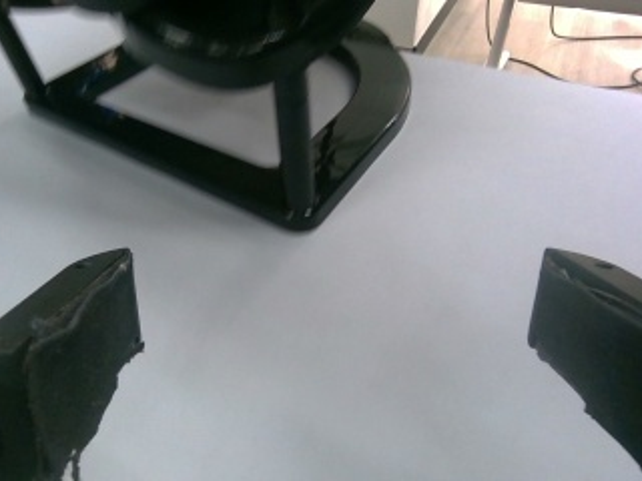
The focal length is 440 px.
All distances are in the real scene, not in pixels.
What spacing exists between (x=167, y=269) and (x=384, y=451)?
0.445 ft

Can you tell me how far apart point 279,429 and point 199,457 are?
0.03 metres

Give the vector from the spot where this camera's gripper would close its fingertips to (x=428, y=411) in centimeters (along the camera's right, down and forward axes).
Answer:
(4.0, 6.1, 6.1)

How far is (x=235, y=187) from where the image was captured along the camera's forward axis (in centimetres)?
24.7

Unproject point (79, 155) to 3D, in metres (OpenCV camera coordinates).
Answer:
(-0.167, -0.059, 0.292)

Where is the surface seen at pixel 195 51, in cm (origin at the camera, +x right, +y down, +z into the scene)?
(-4.9, -7.3, 16.6)

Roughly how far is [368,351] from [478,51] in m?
1.80

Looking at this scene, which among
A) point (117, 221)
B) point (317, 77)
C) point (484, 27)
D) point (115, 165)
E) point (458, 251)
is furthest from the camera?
point (484, 27)

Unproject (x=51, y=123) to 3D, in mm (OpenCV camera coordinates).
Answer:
(-206, -90, 319)

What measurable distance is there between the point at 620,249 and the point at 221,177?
21.4 centimetres

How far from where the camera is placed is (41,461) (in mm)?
59

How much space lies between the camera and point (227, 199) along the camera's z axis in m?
0.25

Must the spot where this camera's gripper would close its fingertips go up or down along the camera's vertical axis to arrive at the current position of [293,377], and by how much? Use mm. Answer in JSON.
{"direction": "down", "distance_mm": 52}

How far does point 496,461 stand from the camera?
162 mm

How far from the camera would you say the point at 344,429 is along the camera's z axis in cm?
17.0

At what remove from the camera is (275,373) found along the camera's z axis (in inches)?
7.29

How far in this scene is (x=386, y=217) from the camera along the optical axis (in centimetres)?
24.4

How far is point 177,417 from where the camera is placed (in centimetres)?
17.3

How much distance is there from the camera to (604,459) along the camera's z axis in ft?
0.53

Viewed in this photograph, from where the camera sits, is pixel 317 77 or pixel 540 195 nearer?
pixel 540 195

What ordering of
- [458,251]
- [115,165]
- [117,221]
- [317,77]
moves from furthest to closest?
[317,77] → [115,165] → [117,221] → [458,251]

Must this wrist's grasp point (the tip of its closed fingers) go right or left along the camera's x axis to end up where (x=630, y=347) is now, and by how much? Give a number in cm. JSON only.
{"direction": "right", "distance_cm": 4.7}

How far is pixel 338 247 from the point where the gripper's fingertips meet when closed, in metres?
0.12

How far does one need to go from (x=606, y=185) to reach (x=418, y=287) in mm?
136

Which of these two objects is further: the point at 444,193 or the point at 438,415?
the point at 444,193

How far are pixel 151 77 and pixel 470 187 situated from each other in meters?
0.28

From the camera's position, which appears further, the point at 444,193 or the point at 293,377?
the point at 444,193
